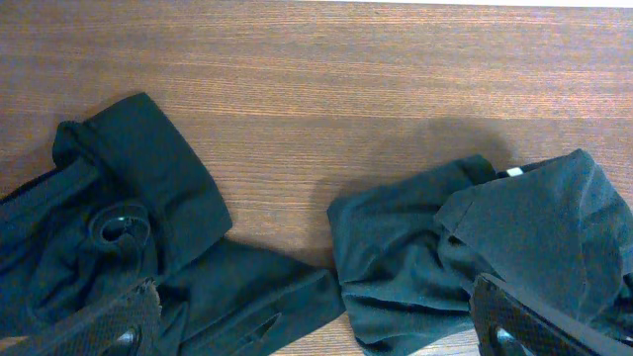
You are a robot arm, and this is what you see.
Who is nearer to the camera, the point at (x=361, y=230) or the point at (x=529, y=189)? The point at (x=529, y=189).
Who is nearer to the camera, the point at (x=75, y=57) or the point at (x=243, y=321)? The point at (x=243, y=321).
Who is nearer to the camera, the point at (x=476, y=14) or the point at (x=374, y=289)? The point at (x=374, y=289).
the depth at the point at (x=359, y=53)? About 37.5 cm.
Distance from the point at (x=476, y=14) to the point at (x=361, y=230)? About 30.5 cm.
